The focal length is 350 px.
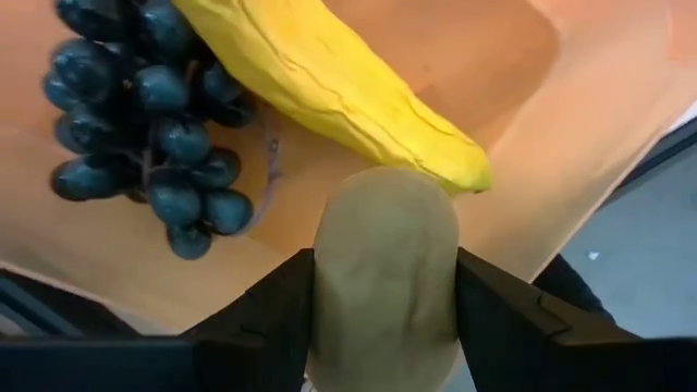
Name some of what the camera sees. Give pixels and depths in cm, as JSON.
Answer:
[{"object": "orange tray", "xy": [437, 65], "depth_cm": 16.3}, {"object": "yellow banana", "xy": [328, 76], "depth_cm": 12.1}, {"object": "greenish-brown oval fruit", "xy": [387, 261], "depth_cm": 8.7}]

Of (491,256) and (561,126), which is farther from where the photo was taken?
(491,256)

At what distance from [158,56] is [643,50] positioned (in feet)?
0.70

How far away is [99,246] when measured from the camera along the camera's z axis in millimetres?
177

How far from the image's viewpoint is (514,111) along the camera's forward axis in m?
0.17

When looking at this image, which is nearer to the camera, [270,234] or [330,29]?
[330,29]

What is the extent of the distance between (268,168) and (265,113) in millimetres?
26

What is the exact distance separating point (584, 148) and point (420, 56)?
0.337 ft

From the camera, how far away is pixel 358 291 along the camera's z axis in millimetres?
86

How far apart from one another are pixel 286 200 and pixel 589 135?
0.529 feet

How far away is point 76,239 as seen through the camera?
177 millimetres

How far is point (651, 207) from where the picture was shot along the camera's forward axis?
0.20m

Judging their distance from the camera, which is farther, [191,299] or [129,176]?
[191,299]

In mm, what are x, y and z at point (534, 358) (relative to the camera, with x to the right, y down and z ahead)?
(33, 29, 64)

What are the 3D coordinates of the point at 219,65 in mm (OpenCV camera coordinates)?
(-47, -47, 124)

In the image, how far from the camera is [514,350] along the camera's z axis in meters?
0.07

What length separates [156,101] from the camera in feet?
0.38

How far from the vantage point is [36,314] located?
17.3cm
